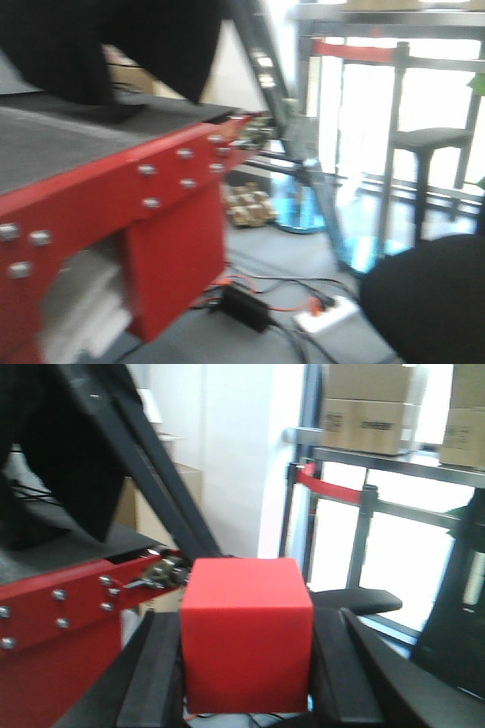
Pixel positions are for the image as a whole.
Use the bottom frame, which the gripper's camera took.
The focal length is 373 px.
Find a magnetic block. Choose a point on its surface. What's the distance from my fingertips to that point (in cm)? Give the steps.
Where the fingertips would meet: pixel (242, 626), depth: about 12.0 cm
Magnetic block: pixel (245, 633), depth: about 9.1 cm
Forward = object depth - fingertip depth = 9.1 - 12.0 = -2.9 cm
Right of the fingertips: about 0.1 cm
Down from the fingertips: about -0.5 cm
Distance = sqrt(forward^2 + right^2 + down^2) = sqrt((-2.9)^2 + 0.1^2 + (-0.5)^2) = 2.9 cm
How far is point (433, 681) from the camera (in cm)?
7.8
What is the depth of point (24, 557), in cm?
72.1
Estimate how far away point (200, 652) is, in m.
0.092
